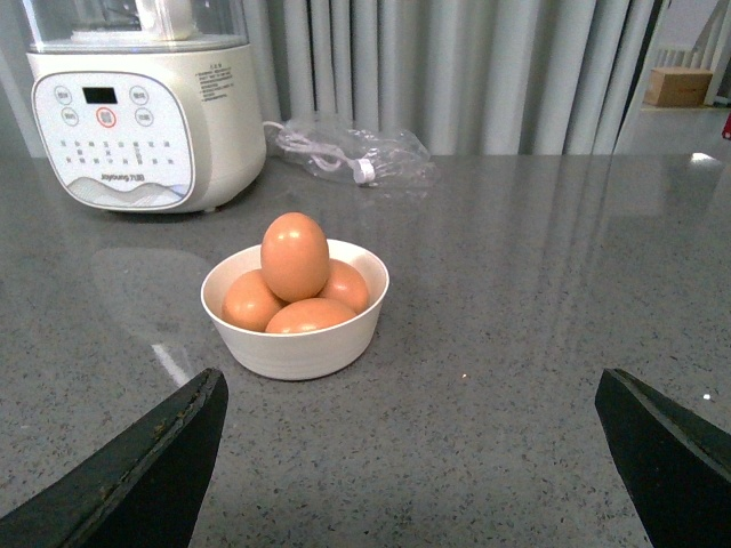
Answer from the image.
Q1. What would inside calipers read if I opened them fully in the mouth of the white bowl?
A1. 0.108 m.

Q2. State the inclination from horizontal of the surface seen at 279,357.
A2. 75°.

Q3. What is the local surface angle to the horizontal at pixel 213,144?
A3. 88°.

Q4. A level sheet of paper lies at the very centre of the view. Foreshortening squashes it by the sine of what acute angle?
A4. 30°.

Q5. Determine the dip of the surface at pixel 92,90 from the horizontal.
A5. 89°.

